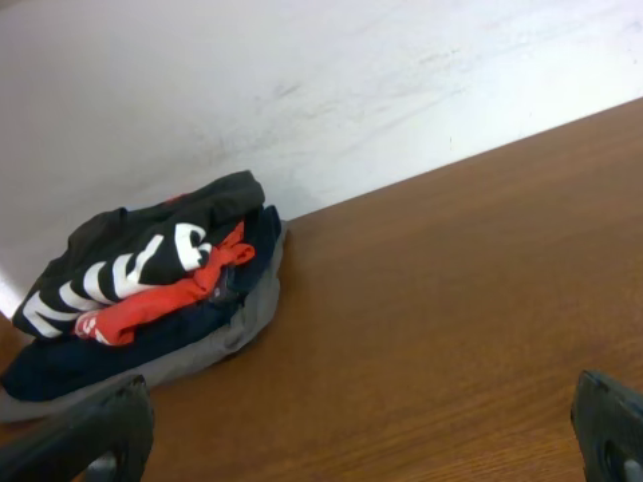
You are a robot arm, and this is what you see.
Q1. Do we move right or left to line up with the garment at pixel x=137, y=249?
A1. Left.

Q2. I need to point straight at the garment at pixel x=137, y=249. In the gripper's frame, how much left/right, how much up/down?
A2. 216 millimetres left, 114 millimetres down.

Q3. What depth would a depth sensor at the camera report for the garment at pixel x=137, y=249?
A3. 407 millimetres.

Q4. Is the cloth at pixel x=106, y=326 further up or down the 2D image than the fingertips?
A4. Up.

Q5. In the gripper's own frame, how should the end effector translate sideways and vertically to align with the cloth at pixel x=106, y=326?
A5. 233 millimetres left, 166 millimetres down.

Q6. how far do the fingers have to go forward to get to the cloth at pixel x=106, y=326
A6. 243 millimetres.

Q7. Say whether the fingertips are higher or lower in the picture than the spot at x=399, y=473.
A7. Higher.

